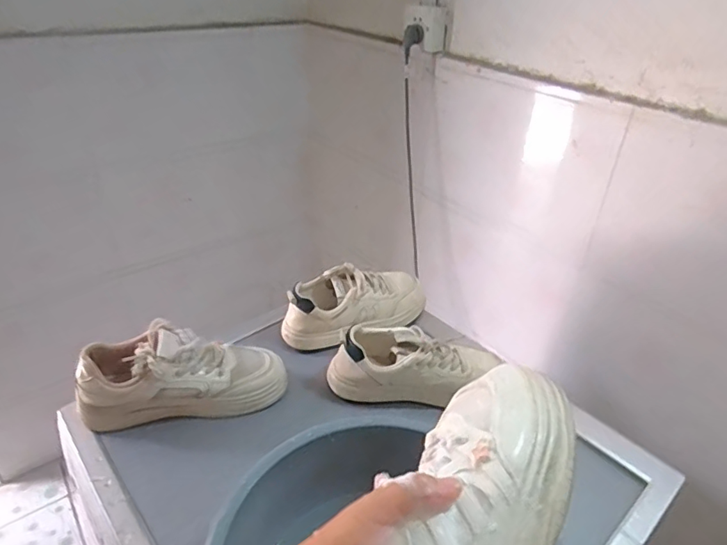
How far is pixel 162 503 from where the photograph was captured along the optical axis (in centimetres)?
57.1

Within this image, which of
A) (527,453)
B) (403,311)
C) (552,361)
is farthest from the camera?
(552,361)

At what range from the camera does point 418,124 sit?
1.196 metres

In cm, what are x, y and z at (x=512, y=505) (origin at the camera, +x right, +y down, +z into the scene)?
(8.5, 13.3, 29.1)

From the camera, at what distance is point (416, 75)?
113.7cm

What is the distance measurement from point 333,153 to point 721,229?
3.748ft

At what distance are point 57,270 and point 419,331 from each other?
1188 millimetres

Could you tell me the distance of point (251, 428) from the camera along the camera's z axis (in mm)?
650

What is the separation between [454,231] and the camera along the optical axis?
4.074 feet

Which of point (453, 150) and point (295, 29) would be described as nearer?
point (453, 150)

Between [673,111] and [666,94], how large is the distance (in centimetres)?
3.0

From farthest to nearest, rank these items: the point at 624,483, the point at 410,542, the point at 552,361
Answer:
the point at 552,361 > the point at 624,483 > the point at 410,542

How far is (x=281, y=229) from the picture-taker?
1.690m

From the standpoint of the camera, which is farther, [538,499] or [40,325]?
[40,325]

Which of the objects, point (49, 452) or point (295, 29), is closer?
point (295, 29)

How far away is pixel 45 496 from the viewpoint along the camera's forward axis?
1457 millimetres

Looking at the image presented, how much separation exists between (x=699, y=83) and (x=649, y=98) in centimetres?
6.7

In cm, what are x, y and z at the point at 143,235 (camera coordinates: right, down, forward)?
(-63.9, -10.8, 147.7)

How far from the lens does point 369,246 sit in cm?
177.2

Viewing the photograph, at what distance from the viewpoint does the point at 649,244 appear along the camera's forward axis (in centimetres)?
83.8

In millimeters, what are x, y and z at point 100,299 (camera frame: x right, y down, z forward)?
(-777, 78, 1504)

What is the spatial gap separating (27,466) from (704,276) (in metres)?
1.731

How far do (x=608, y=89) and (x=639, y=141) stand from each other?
0.104m
